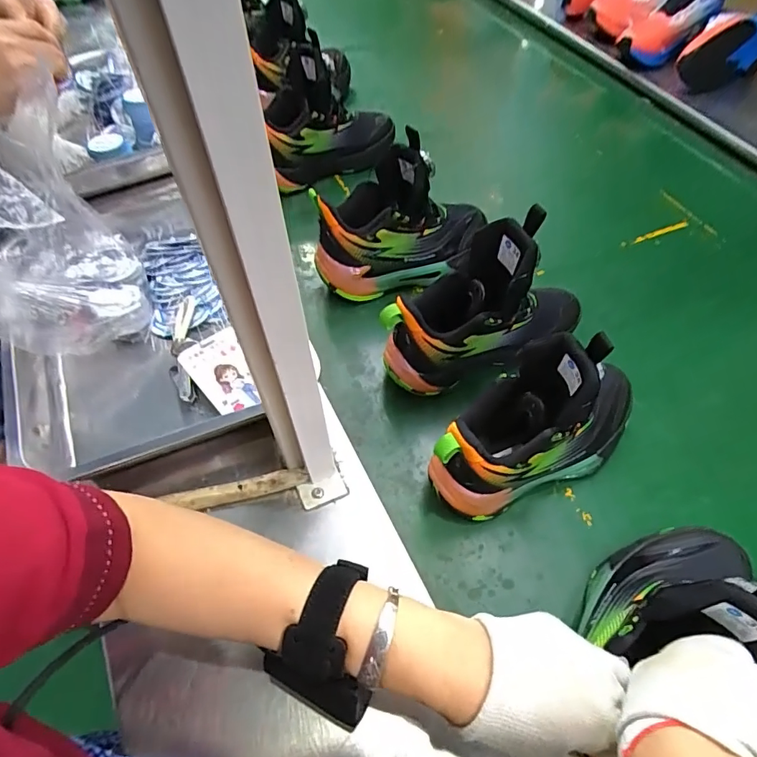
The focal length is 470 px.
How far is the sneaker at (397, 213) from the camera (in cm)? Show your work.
Edge pixels: (339, 298), (475, 206)
Actual span parallel to the image plane ~ 19.7 cm
Apparent span = sqrt((475 - 339)**2 + (298 - 206)**2) = 164 px
Distance from the camera = focal length * actual span / apparent span = 470 * 19.7 / 164 = 56.5 cm
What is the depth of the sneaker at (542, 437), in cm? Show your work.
Edge pixels: (427, 474), (627, 377)
Actual span parallel to the image plane ~ 19.7 cm
Apparent span = sqrt((627 - 427)**2 + (474 - 377)**2) = 222 px
Distance from the camera = focal length * actual span / apparent span = 470 * 19.7 / 222 = 41.7 cm
